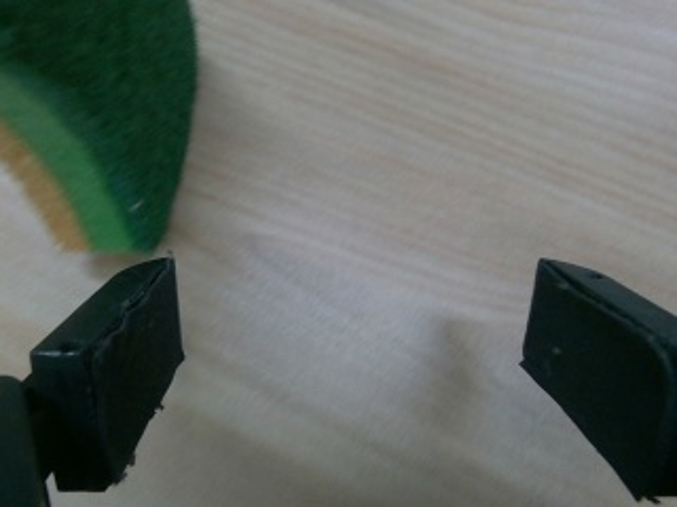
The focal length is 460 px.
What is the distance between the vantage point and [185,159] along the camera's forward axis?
0.137 metres

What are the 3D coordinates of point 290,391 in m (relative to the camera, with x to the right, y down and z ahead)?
(-0.013, 0.036, 0.119)

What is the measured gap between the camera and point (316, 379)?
0.121 m

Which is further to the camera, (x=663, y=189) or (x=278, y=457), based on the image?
(x=663, y=189)

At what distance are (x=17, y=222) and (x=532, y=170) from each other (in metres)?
0.154

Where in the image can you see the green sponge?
(92, 96)

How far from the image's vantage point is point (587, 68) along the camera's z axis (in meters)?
0.158

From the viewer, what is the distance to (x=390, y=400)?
121 mm

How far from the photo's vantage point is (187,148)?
0.139 metres

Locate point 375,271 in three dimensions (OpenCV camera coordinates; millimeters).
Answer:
(10, 5, 131)

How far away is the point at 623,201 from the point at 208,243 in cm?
12.5

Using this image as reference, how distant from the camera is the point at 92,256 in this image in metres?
0.127

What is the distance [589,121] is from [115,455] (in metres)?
0.159

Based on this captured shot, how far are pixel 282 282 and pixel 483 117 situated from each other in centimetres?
8.3

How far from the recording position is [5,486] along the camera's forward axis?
4.6 cm

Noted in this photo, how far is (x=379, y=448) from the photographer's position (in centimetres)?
11.7

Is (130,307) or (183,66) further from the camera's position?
(183,66)
